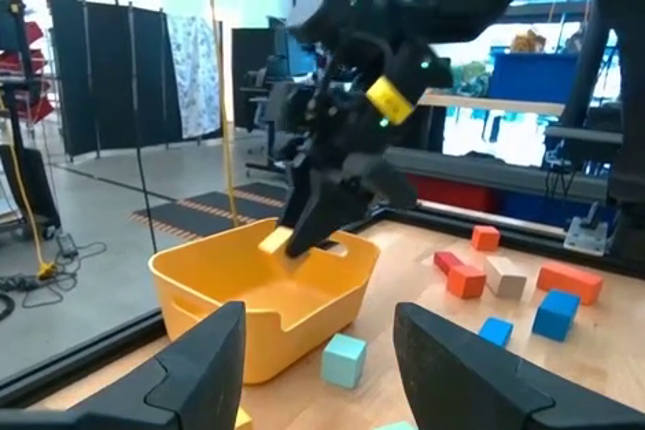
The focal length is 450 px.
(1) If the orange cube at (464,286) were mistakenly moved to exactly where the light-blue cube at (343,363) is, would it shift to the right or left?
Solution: left
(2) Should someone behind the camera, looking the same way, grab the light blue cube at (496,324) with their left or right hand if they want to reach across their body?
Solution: left
